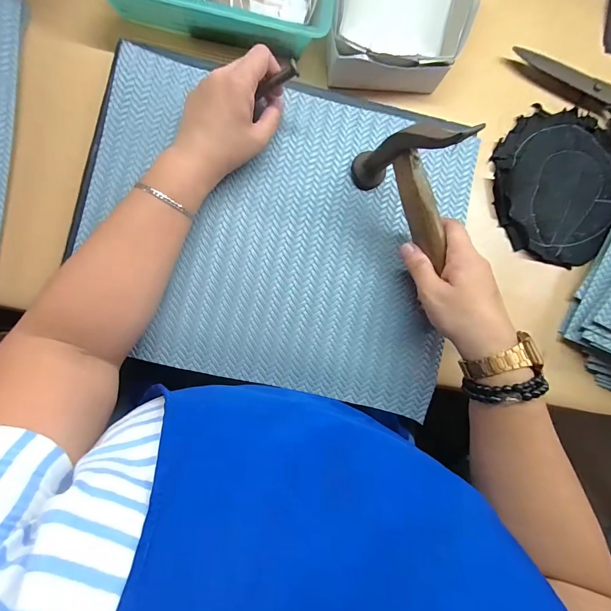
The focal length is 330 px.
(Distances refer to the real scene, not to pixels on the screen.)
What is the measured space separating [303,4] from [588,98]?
0.359 meters

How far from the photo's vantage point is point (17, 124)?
0.318m

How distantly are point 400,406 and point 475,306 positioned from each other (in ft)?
0.448

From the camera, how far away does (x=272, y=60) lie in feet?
0.972

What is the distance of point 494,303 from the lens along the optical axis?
0.986ft

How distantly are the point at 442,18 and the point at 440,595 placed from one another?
509mm

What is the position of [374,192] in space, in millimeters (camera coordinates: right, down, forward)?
(72, -123, 369)

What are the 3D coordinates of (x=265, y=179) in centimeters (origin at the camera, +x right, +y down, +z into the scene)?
(-4.5, -13.4, 34.9)

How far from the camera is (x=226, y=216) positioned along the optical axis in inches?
13.30

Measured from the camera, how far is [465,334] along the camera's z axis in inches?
11.67

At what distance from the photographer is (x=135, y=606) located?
11.5cm

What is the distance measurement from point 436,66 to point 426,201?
0.169 m

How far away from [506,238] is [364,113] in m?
0.222

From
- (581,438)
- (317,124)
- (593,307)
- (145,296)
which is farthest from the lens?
(581,438)

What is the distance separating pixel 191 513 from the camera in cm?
15.1

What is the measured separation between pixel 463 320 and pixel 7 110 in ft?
1.612

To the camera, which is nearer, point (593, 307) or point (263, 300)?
point (263, 300)

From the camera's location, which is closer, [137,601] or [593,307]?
[137,601]

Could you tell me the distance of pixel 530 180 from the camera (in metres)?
0.415

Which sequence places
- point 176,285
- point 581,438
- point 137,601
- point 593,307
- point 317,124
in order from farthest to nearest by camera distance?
1. point 581,438
2. point 593,307
3. point 317,124
4. point 176,285
5. point 137,601

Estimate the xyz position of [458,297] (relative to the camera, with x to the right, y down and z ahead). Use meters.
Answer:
(0.128, -0.007, 0.297)

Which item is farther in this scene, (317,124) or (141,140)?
(317,124)

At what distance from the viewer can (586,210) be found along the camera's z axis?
42.7 cm
